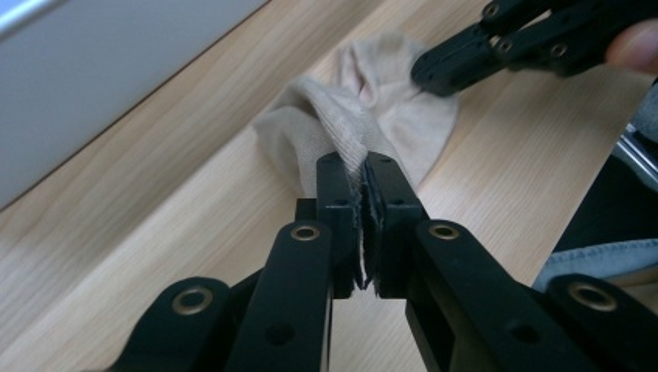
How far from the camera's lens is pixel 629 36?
12.2 cm

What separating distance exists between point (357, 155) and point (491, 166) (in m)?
0.123

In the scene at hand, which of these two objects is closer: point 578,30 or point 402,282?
point 402,282

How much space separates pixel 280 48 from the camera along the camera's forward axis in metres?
0.190

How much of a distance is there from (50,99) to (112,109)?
0.033 m

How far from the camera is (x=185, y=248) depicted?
6.19 inches

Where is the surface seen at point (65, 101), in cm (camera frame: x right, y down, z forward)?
(-9.8, -3.2, 12.4)

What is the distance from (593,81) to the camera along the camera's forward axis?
0.231 m

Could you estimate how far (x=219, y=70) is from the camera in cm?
17.9

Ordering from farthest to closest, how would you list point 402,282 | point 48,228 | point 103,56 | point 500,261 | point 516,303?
point 500,261, point 48,228, point 103,56, point 402,282, point 516,303

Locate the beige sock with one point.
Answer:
[373,117]

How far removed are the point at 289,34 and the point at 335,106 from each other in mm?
81

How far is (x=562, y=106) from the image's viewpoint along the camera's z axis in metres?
0.221

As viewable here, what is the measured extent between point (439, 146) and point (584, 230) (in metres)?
0.169

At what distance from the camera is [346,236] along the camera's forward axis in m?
0.082

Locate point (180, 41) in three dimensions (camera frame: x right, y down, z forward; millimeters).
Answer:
(-67, -66, 152)

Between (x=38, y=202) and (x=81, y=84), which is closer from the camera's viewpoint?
(x=81, y=84)

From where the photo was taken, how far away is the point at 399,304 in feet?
0.565
